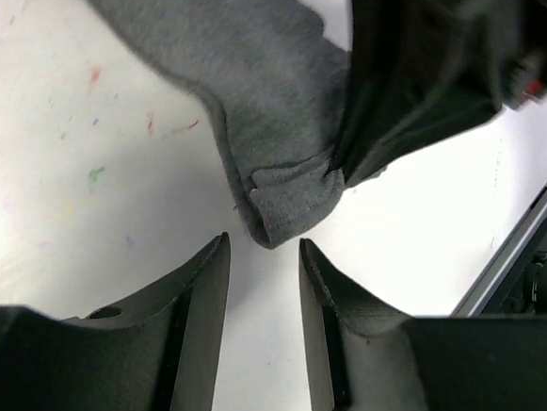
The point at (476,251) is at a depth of 12.1 in.
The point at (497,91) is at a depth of 5.4 in.
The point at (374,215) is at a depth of 9.3 in.
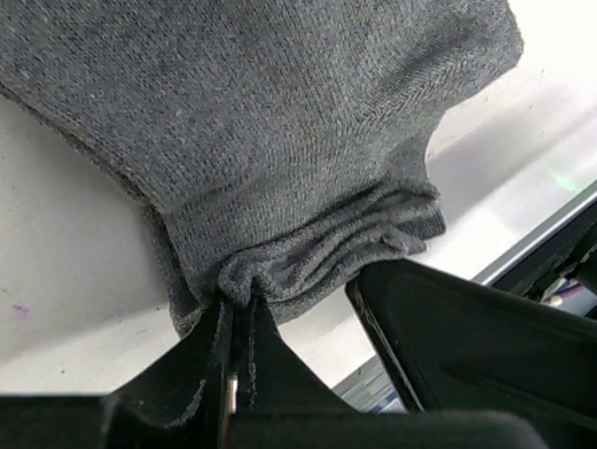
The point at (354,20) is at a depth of 4.3 in.
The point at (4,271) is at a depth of 4.0 in.
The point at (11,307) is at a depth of 4.3 in.
